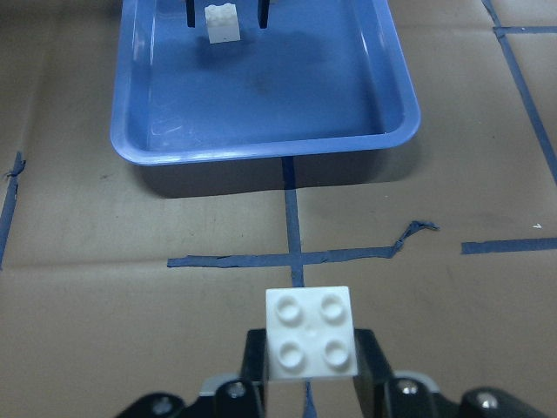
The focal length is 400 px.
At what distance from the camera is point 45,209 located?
0.34 m

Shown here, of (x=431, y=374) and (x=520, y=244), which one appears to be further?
(x=520, y=244)

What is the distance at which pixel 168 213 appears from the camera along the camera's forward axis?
0.34 metres

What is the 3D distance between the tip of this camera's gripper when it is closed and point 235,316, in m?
0.15

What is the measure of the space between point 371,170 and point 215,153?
0.448 ft

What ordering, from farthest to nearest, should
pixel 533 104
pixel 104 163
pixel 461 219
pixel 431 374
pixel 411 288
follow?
pixel 533 104 > pixel 104 163 > pixel 461 219 > pixel 411 288 > pixel 431 374

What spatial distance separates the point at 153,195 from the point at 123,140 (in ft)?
0.17

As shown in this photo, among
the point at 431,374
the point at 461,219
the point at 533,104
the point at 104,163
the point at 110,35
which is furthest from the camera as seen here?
the point at 110,35

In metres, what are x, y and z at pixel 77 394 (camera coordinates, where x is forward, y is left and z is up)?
(0.281, 0.142, -0.129)

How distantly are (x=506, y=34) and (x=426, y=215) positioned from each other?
24.2 centimetres

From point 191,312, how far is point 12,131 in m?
0.25

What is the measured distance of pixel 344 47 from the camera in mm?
418

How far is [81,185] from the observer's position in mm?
351

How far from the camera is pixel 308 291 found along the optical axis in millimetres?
152

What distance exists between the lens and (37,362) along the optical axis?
0.950 ft

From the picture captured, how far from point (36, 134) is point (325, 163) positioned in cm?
26.8

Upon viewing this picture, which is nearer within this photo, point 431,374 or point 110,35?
point 431,374

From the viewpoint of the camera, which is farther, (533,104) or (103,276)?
(533,104)

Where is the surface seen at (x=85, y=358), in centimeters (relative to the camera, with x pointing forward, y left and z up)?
(29.1, 14.0, -10.8)

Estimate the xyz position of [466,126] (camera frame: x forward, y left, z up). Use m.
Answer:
(0.378, -0.174, 0.077)

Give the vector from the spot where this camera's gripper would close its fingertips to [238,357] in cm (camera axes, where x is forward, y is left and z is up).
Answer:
(13.1, 4.2, -4.9)

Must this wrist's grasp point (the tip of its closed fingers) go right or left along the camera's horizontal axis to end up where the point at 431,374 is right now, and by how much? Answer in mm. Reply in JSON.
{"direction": "right", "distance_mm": 95}

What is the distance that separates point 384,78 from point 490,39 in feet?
0.47

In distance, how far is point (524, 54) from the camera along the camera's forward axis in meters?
0.42

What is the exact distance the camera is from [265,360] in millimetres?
140

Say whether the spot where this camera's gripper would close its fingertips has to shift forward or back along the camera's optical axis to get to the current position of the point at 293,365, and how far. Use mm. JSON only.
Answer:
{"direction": "back", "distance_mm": 21}

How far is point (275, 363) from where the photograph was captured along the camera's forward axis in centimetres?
14.2
